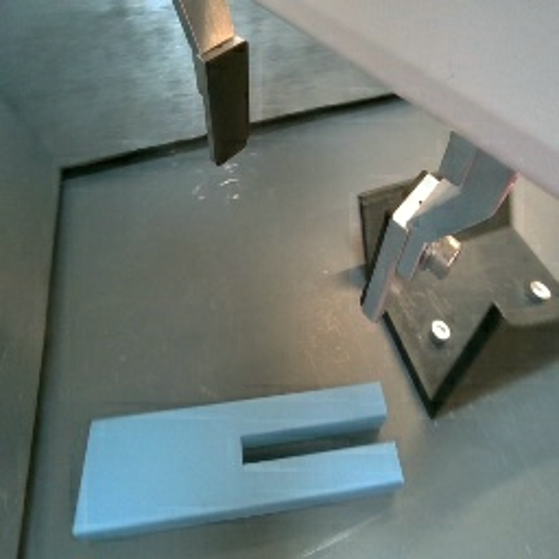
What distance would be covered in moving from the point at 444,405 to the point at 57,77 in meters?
0.325

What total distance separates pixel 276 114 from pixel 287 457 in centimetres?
22.7

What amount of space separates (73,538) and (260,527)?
0.291 feet

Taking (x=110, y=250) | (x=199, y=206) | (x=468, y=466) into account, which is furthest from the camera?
(x=199, y=206)

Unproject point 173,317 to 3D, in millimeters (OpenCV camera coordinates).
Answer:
(-64, 17, 219)

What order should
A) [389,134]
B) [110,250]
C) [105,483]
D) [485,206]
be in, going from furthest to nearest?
[389,134] → [110,250] → [105,483] → [485,206]

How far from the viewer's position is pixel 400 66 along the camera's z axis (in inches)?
2.64

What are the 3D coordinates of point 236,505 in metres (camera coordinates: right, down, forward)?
(-0.016, 0.076, 0.154)

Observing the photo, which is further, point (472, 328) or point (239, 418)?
point (472, 328)

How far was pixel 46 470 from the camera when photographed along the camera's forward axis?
0.174m

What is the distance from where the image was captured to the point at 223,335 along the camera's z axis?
214 mm

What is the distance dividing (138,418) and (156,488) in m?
0.029

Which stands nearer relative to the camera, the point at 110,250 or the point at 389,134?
the point at 110,250

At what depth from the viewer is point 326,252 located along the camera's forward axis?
24.7 centimetres

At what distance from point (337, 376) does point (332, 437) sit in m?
0.029

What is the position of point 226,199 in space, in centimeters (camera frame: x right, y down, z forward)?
(-3.7, -4.9, 27.3)

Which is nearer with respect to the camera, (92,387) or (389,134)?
(92,387)

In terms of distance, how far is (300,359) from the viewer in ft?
0.677

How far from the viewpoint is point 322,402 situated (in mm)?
177

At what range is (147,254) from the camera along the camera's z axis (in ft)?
0.804

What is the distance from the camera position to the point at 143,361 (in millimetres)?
204

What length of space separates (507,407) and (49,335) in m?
0.276

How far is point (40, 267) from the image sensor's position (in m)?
0.221
